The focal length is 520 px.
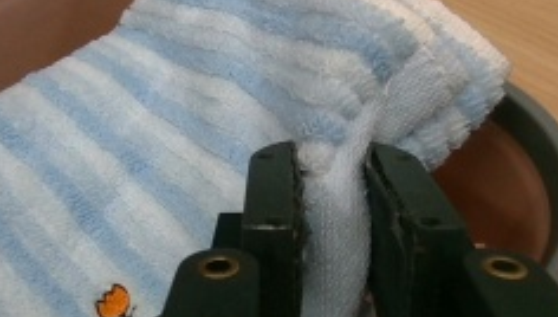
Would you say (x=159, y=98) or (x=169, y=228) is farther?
(x=159, y=98)

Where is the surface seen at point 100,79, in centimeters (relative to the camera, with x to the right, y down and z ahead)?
(-4.9, -2.2, 14.3)

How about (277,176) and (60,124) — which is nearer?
(277,176)

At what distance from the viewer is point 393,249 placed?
3.13 inches

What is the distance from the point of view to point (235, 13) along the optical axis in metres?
0.138

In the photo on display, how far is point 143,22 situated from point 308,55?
0.073m

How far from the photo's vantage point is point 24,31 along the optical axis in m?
0.188

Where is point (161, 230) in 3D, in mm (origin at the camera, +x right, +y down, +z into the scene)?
(-24, 15, 107)

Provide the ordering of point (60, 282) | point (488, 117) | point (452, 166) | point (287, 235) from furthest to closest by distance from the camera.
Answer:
point (452, 166), point (488, 117), point (60, 282), point (287, 235)

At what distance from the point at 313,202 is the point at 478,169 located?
72 millimetres

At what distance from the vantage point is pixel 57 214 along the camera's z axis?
0.364 ft

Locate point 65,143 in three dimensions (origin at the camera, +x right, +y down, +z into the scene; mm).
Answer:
(-51, -4, 123)

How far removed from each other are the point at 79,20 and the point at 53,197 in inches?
4.41

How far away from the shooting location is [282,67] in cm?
11.6

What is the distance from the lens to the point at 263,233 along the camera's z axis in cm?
7.4

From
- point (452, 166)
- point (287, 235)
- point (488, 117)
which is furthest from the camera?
point (452, 166)

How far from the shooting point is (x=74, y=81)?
5.61 inches

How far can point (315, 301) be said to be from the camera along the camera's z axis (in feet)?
0.296

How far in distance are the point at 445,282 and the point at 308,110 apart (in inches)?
1.73

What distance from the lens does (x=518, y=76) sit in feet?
0.844

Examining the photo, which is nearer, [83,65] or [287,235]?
[287,235]

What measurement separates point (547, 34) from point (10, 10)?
0.850ft
